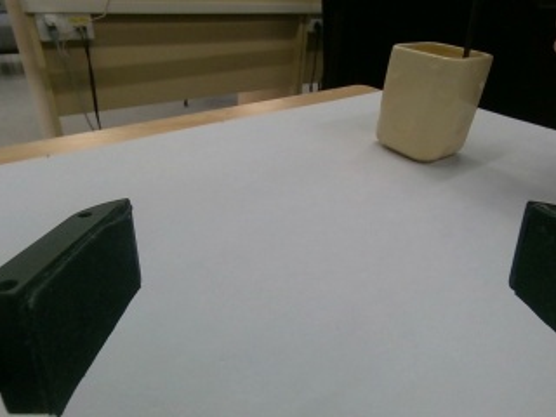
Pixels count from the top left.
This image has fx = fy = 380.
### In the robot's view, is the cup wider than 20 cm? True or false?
False

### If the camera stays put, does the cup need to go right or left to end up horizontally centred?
left

